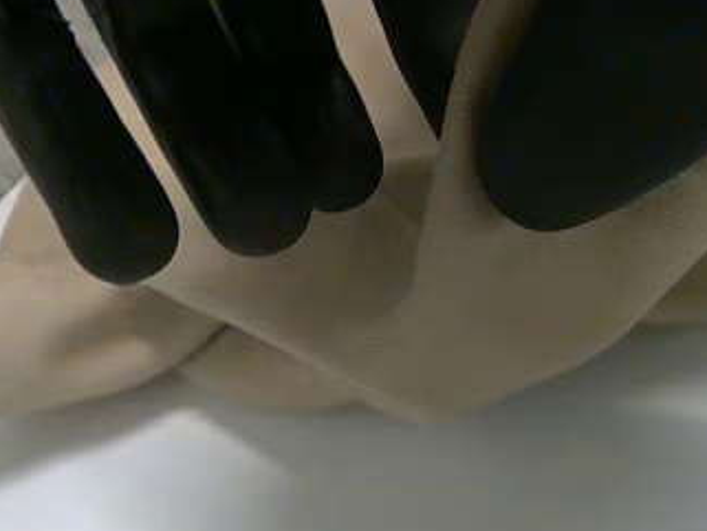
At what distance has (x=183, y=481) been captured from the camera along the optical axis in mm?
210

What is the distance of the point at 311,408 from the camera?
20.1 centimetres

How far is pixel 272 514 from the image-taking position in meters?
0.183

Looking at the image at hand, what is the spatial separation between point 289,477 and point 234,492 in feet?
0.051

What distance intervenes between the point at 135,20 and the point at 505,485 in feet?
0.328

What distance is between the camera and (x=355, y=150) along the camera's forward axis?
0.136m

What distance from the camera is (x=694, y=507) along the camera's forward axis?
5.23 inches

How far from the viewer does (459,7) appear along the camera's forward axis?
0.149 m

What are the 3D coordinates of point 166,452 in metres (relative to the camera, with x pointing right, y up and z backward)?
(-0.048, -0.048, -0.224)

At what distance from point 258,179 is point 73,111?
0.027 meters

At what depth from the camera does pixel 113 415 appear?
25.5 centimetres

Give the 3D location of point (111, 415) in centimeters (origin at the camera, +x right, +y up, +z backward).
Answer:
(-7.1, -4.4, -25.5)

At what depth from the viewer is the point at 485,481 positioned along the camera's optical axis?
0.520 ft

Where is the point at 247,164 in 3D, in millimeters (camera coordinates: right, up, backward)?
(-15, 15, -124)

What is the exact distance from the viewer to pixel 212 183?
0.407 ft

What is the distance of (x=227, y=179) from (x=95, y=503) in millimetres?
135
